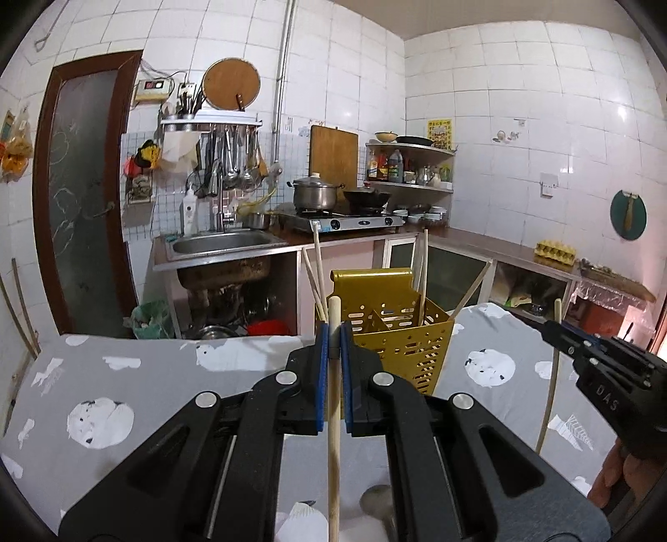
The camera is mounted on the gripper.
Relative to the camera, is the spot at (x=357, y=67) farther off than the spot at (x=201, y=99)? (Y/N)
Y
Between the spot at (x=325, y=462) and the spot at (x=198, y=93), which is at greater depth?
the spot at (x=198, y=93)
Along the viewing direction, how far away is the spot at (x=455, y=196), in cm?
roughly 193 centimetres
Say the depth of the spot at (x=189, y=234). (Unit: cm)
roughly 124 centimetres
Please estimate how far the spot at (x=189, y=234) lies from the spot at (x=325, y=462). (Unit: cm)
roughly 134 centimetres
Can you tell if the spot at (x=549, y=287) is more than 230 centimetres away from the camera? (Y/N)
N
